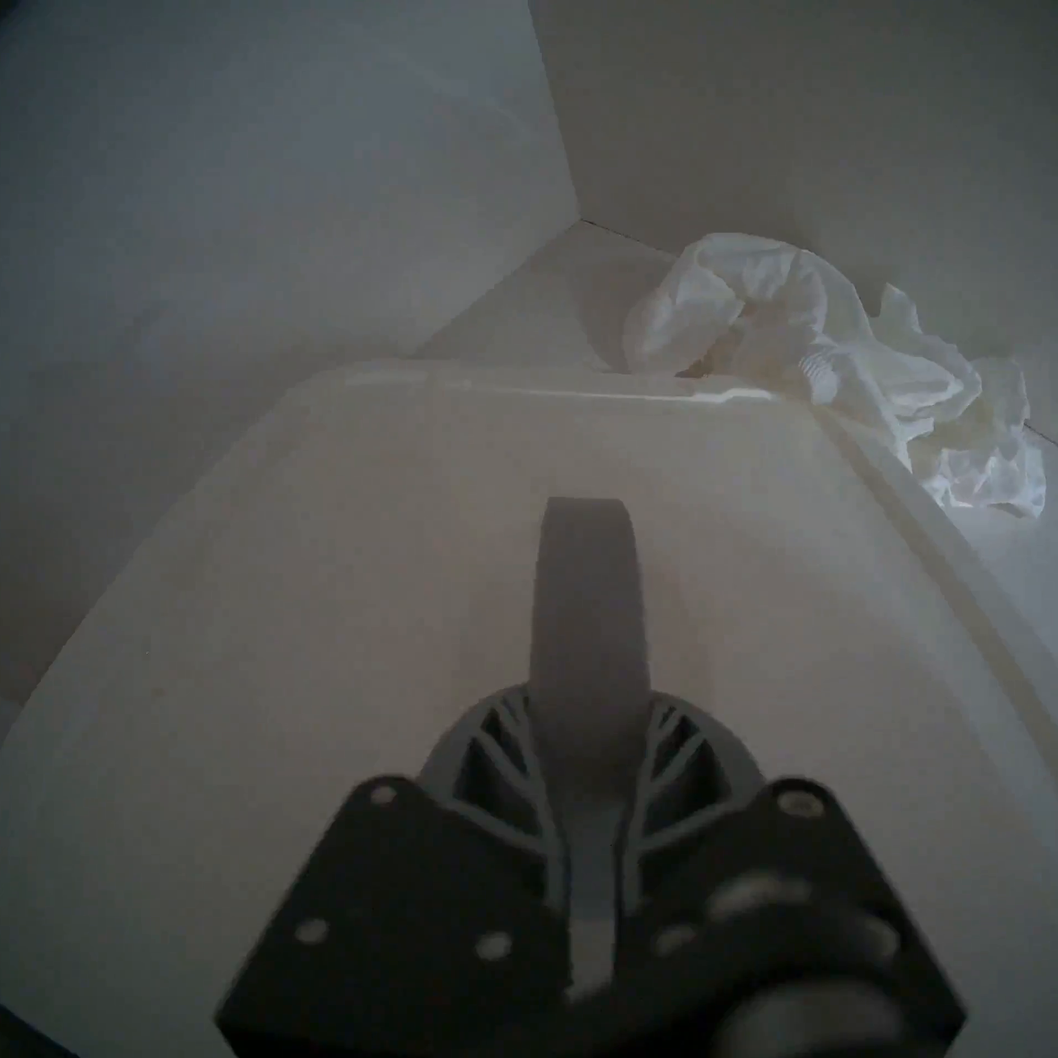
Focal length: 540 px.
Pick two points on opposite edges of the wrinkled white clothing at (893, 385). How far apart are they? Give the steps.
Actual size ≈ 26.1 cm
Edges: (659, 284), (1027, 443)
Apparent size = √((1027 - 659)² + (443 - 284)²) = 401 px
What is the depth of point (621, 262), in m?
0.458
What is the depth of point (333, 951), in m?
0.049
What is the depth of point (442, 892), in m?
0.059
